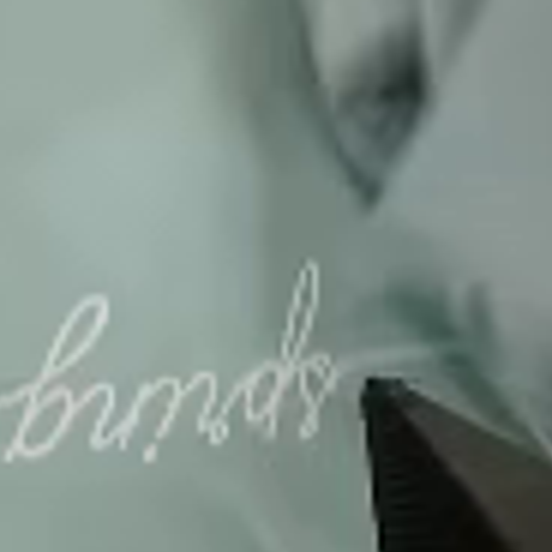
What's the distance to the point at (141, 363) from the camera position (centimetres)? about 35.7 centimetres
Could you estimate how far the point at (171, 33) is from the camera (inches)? about 14.3 inches
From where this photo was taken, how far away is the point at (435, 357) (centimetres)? about 41.2 centimetres
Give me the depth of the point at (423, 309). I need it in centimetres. about 41.0 centimetres
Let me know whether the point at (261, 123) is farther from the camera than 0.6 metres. no
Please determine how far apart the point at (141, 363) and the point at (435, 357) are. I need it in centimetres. about 9.5 centimetres
